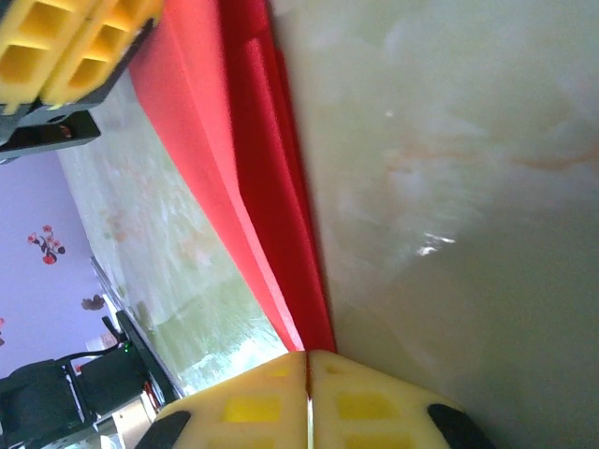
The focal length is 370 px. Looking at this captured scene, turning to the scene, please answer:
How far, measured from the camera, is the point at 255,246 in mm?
96

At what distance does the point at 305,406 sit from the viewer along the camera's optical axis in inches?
2.61

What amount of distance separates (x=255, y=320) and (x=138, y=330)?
14.59 inches

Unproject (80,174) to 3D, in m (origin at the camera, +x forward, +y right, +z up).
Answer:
(0.390, -0.240, 0.055)

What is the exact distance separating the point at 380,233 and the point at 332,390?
0.032m

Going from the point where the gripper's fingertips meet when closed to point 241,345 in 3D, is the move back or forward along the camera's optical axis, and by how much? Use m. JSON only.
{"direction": "forward", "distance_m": 0.054}

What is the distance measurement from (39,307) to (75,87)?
0.689 m

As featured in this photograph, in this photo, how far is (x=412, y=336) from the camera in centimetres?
6.7

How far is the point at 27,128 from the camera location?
4.39 inches

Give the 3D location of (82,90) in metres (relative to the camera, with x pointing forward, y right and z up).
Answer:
(0.102, -0.062, 0.038)

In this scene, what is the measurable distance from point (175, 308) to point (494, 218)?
20.9 cm

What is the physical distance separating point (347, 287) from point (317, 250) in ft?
0.035

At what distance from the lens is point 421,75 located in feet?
0.161

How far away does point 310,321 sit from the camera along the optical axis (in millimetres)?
88

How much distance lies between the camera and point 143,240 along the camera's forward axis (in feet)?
0.758

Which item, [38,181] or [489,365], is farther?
[38,181]

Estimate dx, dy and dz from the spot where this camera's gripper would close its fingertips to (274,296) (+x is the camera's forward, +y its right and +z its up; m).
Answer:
(0.006, -0.009, 0.017)

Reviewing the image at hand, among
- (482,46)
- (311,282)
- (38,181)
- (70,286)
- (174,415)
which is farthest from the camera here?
(70,286)

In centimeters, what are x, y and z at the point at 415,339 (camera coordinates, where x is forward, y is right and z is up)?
(6.7, 2.1, -2.1)

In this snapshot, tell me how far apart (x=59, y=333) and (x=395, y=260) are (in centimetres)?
77.6

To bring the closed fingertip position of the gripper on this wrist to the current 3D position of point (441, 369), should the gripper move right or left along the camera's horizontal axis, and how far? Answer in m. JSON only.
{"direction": "right", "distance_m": 0.023}

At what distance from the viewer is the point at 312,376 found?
0.249 feet

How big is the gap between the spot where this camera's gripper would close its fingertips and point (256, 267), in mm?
31

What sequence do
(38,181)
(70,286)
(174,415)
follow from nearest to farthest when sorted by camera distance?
(174,415) < (38,181) < (70,286)

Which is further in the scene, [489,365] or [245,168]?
[245,168]

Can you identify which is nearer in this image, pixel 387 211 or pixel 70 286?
pixel 387 211

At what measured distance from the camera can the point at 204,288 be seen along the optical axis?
160mm
